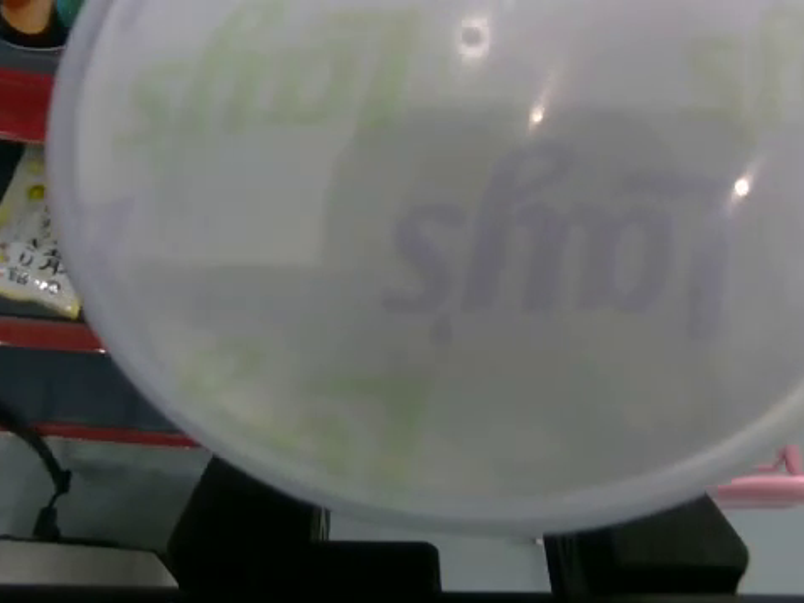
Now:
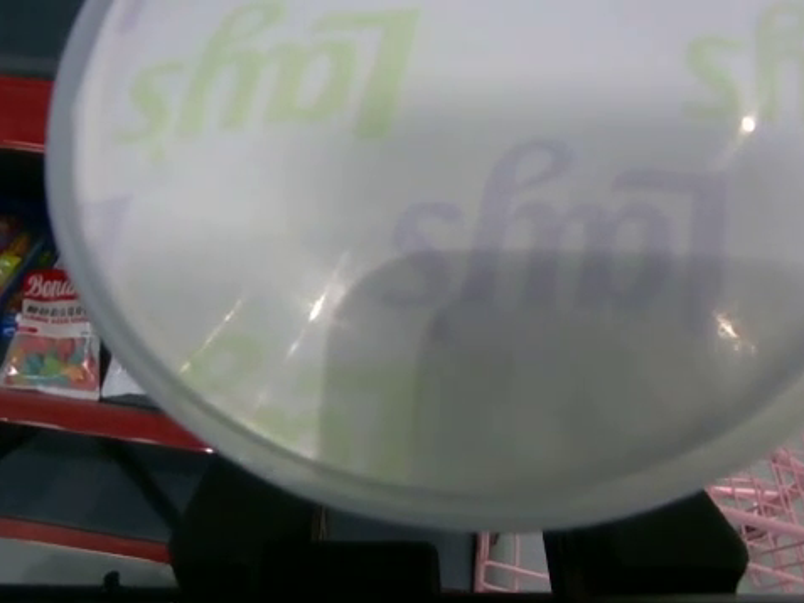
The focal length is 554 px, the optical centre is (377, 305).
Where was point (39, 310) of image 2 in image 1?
out of view
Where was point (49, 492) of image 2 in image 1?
out of view
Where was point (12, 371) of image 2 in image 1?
out of view
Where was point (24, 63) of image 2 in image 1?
out of view
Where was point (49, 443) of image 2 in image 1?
out of view
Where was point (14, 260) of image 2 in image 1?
out of view
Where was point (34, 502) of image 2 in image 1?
out of view
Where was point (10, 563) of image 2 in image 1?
out of view
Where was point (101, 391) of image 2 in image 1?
out of view
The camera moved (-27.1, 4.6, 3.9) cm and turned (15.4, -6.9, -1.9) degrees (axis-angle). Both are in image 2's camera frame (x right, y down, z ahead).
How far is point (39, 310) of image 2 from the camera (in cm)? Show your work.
In image 1: out of view, so can't triangulate
Depth by eye ≈ 67.5 cm
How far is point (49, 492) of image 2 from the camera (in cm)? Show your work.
In image 1: out of view, so can't triangulate
Depth by eye ≈ 96.9 cm
